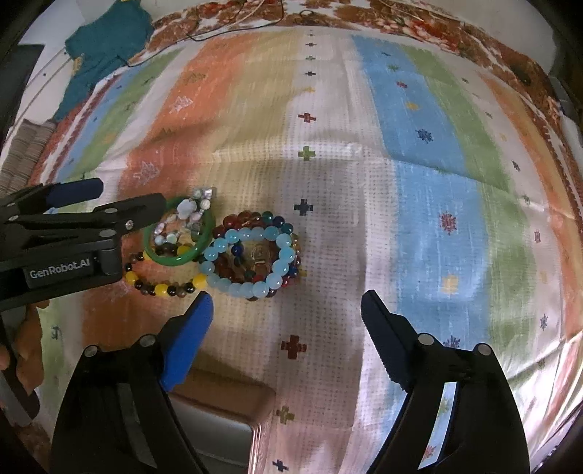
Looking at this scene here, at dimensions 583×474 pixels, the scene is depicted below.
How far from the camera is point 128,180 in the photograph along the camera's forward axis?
22.1 centimetres

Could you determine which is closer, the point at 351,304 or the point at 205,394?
the point at 205,394

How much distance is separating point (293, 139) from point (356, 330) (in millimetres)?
186

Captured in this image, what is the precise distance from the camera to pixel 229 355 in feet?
0.52

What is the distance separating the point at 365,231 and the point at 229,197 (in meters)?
0.13

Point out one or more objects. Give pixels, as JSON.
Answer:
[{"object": "green bangle", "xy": [182, 259]}, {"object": "metal tin", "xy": [218, 431]}, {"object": "light blue bracelet", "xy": [239, 290]}]

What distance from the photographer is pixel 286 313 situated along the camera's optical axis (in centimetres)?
16.7

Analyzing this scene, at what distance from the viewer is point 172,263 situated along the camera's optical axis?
0.575 ft

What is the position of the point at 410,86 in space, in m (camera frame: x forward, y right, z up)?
(0.250, 0.183, 0.234)

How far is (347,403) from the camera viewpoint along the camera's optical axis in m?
0.13

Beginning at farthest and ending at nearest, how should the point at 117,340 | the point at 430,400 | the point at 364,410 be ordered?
the point at 117,340 > the point at 364,410 > the point at 430,400

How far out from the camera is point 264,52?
0.29m

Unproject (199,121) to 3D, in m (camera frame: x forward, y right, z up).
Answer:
(0.242, -0.117, 0.149)

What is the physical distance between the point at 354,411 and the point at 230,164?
0.818 ft

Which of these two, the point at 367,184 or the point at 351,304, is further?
the point at 367,184

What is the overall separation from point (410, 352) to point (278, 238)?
12.5cm

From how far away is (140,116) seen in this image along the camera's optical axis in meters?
0.27

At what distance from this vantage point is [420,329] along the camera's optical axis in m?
0.15
